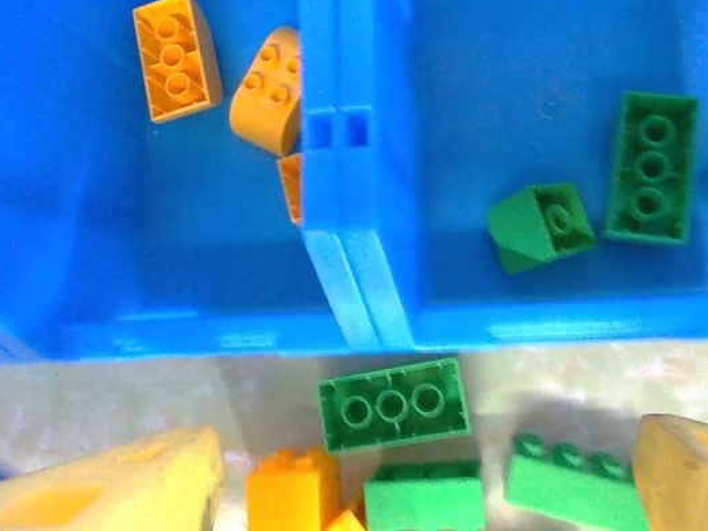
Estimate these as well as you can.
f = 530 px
[request] With respect to the picture, does the green brick at (407, 404) head down or up to reach the orange-yellow brick at (293, 492)?
a. down b. up
[reply] a
[request] To get to the orange-yellow brick at (293, 492) in this view, which way must the green brick at (407, 404) slide, left or right?
a. right b. left
[reply] b
[request] Given a 1.4 centimetres finger opening, is the green brick at (407, 404) too wide?
a. No b. Yes
[reply] b
[request] To get to the orange brick at (266, 103) in this view, which way must the green brick at (407, 404) slide, left or right?
a. right b. left
[reply] b
[request] For reaching the orange brick at (266, 103), does the green brick at (407, 404) go up or down in the picture?
a. down b. up
[reply] b
